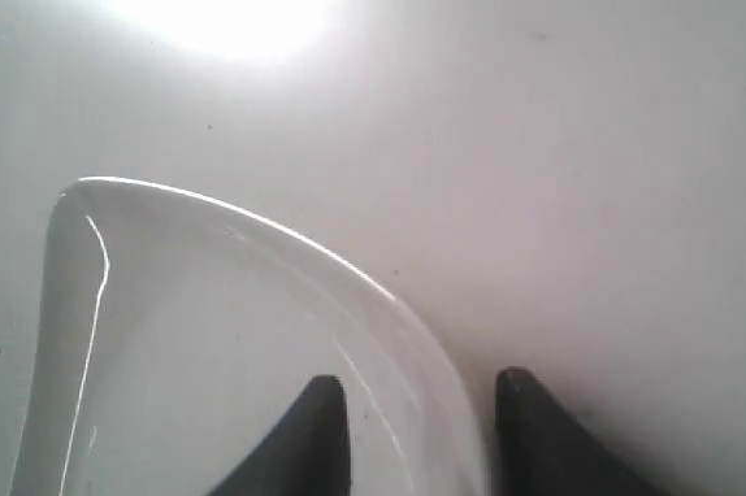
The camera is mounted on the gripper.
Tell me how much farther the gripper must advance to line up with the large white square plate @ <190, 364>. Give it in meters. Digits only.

0.055

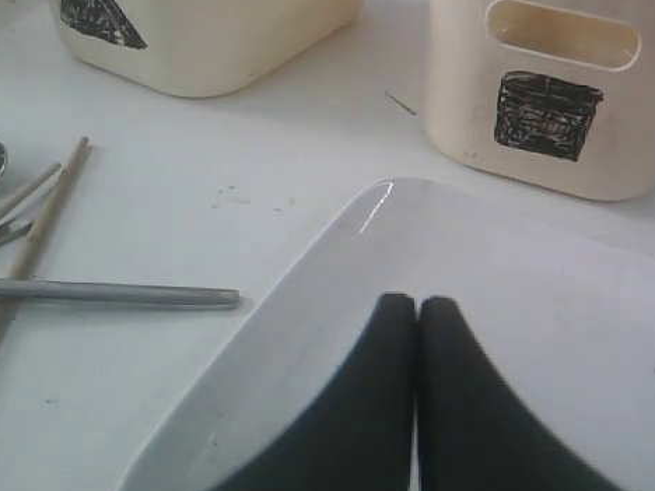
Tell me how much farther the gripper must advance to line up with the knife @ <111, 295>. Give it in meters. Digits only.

0.180

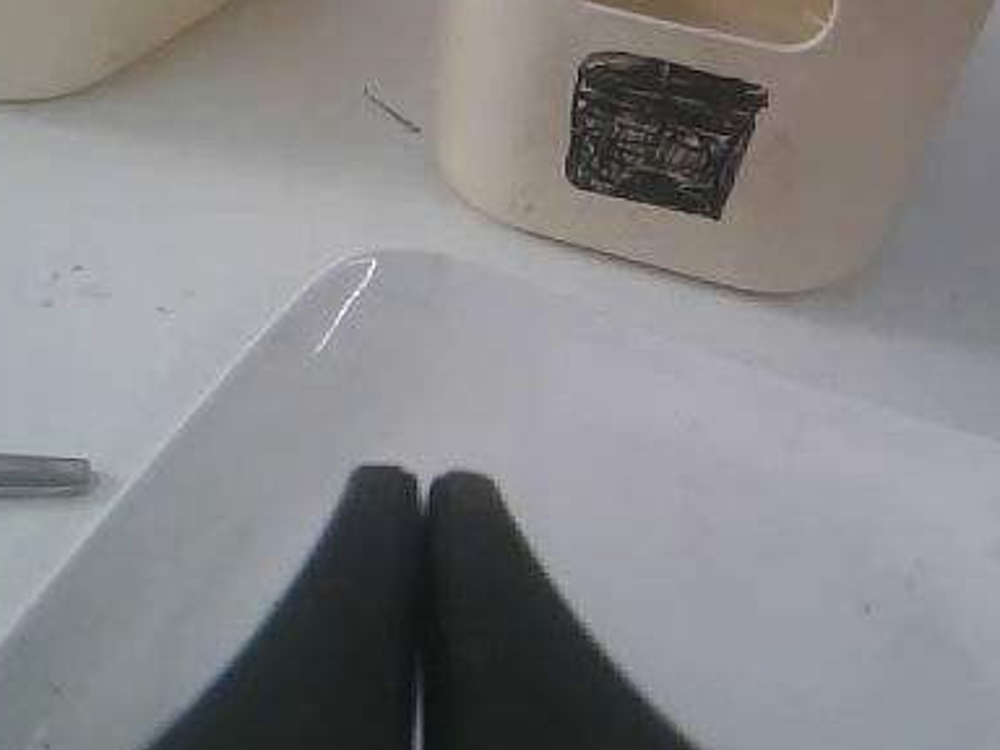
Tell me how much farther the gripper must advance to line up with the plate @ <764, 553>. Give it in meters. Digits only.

0.179

